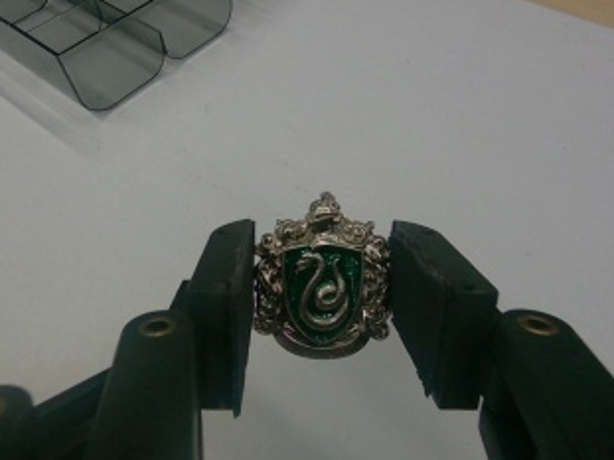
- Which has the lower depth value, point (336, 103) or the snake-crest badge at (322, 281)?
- The snake-crest badge at (322, 281).
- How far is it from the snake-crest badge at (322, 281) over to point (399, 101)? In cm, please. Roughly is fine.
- 19 cm.
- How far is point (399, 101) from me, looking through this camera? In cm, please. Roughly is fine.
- 25 cm.
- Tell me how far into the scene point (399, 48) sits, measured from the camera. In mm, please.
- 280 mm.
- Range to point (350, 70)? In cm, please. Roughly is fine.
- 27 cm.
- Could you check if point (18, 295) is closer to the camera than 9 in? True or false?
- True.
